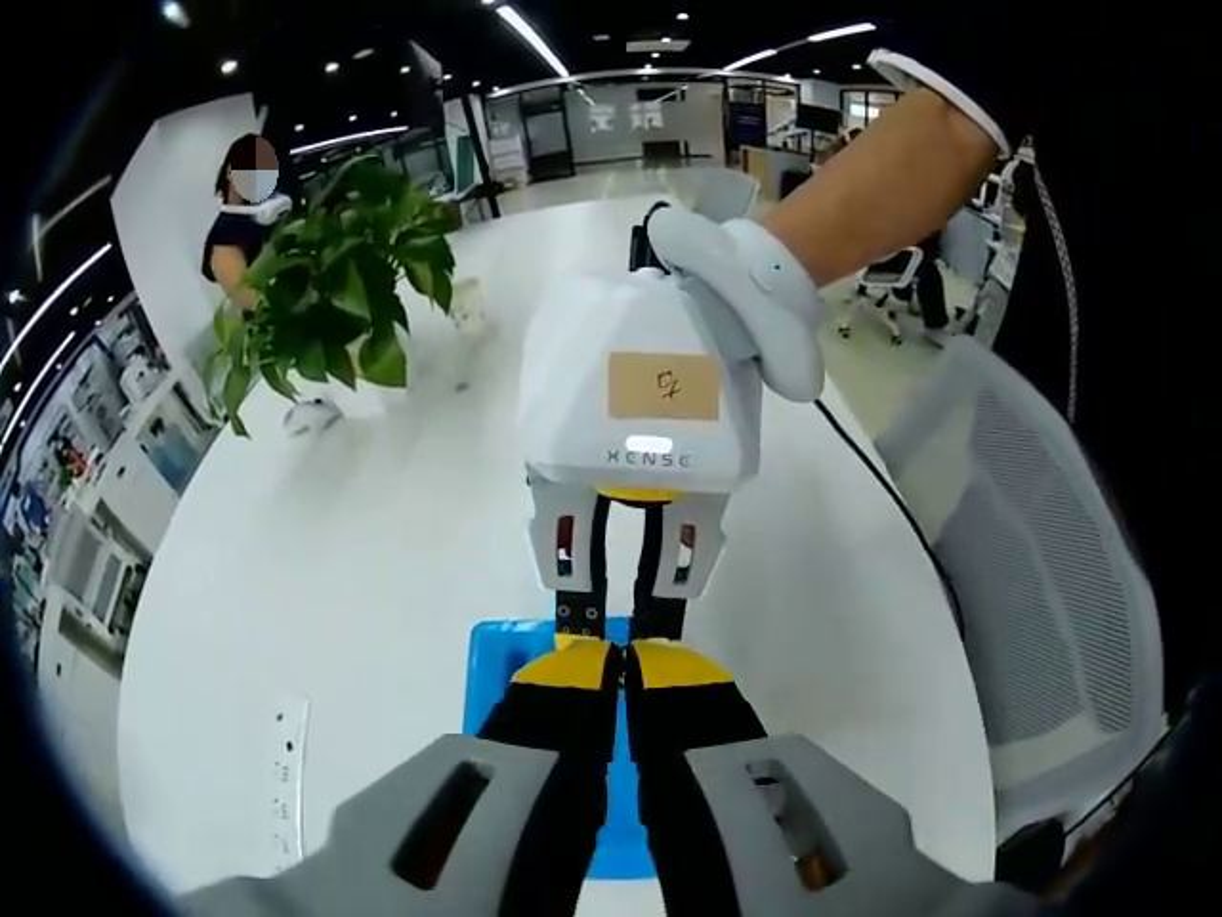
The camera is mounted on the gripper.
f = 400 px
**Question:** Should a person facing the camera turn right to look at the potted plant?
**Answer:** Yes.

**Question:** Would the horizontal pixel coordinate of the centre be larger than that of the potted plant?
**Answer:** Yes.

